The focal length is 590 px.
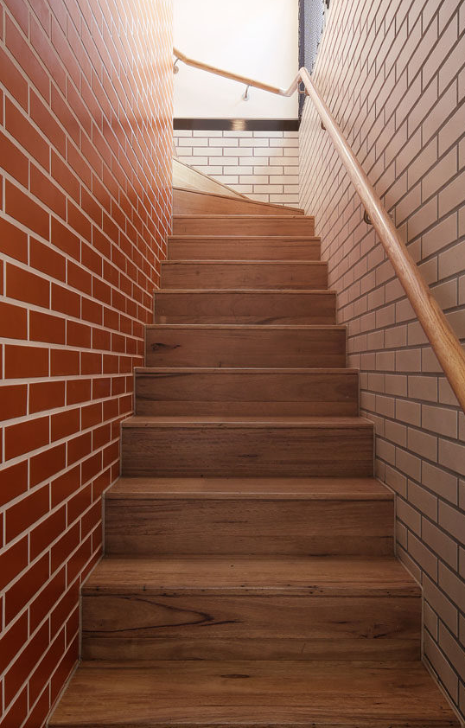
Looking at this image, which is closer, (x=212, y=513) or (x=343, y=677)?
(x=343, y=677)

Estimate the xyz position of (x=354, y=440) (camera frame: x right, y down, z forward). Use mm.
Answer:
(414, 256, 2019)

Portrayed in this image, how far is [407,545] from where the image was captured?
1.63m

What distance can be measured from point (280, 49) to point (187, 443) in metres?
3.73

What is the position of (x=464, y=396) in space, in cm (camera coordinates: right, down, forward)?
(38, 5, 96)

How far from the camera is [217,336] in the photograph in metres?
2.53

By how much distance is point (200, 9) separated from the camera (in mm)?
4455

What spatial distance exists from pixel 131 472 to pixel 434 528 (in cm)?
102

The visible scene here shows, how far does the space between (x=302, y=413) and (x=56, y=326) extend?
1228 mm

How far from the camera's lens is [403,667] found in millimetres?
1483

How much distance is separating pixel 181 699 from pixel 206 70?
13.2 ft

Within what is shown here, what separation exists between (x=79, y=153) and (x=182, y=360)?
1.20 m

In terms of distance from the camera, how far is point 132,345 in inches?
87.9

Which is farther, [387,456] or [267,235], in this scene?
[267,235]

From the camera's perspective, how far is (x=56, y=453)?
4.26 feet

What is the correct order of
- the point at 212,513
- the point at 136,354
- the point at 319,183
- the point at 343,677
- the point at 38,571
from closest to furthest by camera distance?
1. the point at 38,571
2. the point at 343,677
3. the point at 212,513
4. the point at 136,354
5. the point at 319,183

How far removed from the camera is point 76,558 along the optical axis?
147 centimetres

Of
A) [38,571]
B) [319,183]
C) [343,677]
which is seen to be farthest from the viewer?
[319,183]

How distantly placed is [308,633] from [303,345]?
4.12ft

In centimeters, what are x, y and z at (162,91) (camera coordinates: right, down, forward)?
(-38, -147, 314)

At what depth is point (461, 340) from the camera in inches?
48.1

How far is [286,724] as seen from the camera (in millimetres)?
1279

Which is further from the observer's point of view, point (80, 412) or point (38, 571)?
point (80, 412)
